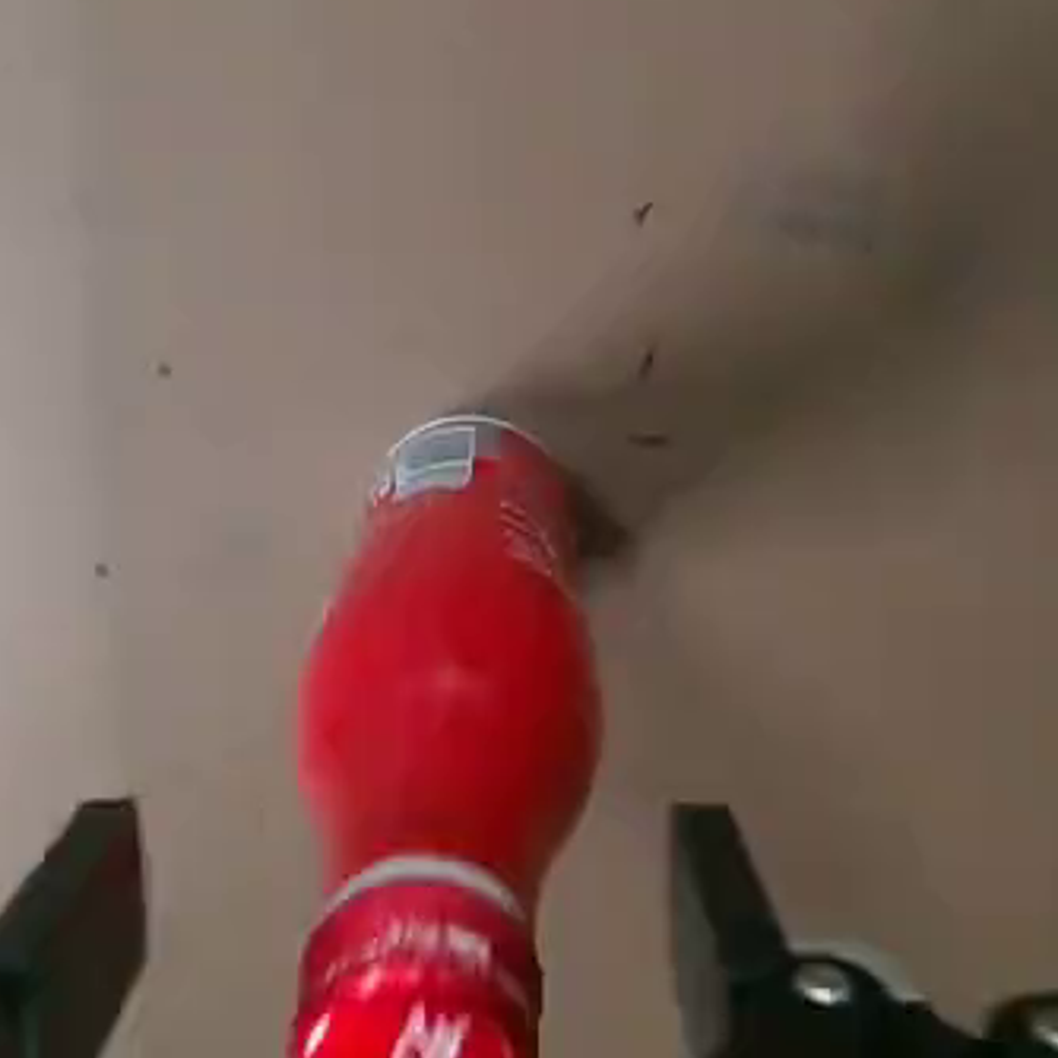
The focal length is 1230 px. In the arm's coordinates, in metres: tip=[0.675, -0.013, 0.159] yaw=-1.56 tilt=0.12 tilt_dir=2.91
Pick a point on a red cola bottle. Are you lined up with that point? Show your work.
Red cola bottle: at (448, 726)
Spot straight below the gripper: (412, 840)
Error right in the picture ≈ 0.003 m
Error up in the picture ≈ 0.007 m
Picture right, in the arm's axes = (cos(yaw), sin(yaw)) = (cos(-1.56), sin(-1.56)) = (0.011, -1.000)
Picture up, in the arm's axes = (-sin(yaw), cos(yaw)) = (1.000, 0.011)
Move = error right × picture right + error up × picture up = 0.003 × (0.011, -1.000) + 0.007 × (1.000, 0.011) = (0.007, -0.003) m
Target = tip + move = (0.675, -0.013) + (0.007, -0.003) = (0.682, -0.016) m
Distance to move = √(0.007² + (-0.003)²) = 0.008 m
Lined up (within 0.02 m)? 0.008 < 0.02, so yes
